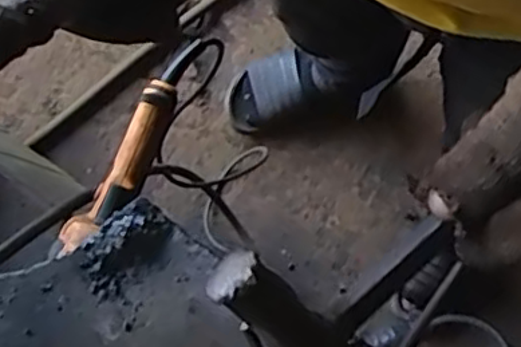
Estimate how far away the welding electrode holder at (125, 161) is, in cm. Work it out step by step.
Opposite edges: (168, 82), (64, 256)
True size ≈ 17.1 cm
Apparent size = √((168 − 64)² + (256 − 82)²) = 203 px
Focal length ≈ 760 px
Depth = focal length × true size / apparent size = 760 × 17.1 / 203 = 64.0 cm
